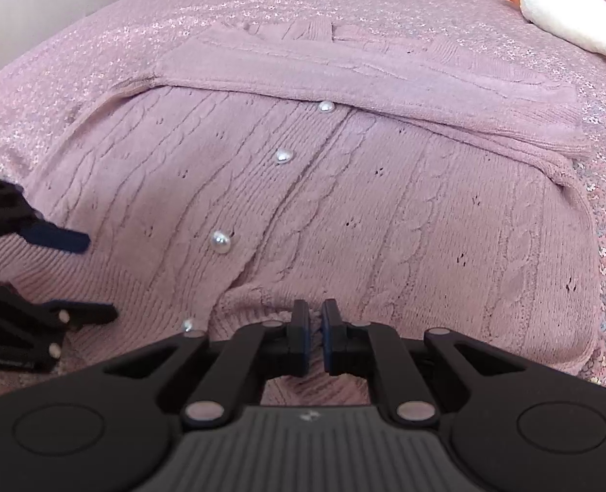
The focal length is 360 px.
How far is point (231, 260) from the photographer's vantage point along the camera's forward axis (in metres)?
0.199

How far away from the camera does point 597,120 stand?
0.267 meters

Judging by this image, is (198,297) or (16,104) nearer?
(198,297)

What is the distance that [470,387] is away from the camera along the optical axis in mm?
61

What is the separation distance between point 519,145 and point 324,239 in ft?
0.526

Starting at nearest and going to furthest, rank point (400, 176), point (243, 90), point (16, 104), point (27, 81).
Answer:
point (400, 176), point (243, 90), point (16, 104), point (27, 81)

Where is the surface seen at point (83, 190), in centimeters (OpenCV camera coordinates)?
(-17.5, -4.1, 24.9)

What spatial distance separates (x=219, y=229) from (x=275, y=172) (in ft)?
0.174

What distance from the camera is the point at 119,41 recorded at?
47.3cm

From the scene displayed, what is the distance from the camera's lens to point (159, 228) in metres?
0.219

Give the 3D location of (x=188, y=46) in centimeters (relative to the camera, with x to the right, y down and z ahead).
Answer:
(-13.6, -23.0, 36.1)

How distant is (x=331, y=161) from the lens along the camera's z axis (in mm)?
235

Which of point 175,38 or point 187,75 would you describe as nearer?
point 187,75

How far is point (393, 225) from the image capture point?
20.1cm

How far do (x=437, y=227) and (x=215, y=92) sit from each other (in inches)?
9.19

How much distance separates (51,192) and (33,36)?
5.610 feet

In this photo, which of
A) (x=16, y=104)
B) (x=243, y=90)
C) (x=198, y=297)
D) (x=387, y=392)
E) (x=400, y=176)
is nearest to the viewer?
(x=387, y=392)

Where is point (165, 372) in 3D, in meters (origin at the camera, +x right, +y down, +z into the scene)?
(-0.029, 0.027, 0.069)

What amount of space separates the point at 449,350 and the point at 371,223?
0.130 m

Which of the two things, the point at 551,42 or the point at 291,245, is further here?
the point at 551,42

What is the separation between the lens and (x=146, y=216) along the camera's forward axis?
0.225m

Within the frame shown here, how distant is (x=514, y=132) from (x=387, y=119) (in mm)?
99

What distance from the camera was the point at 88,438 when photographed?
0.046 m
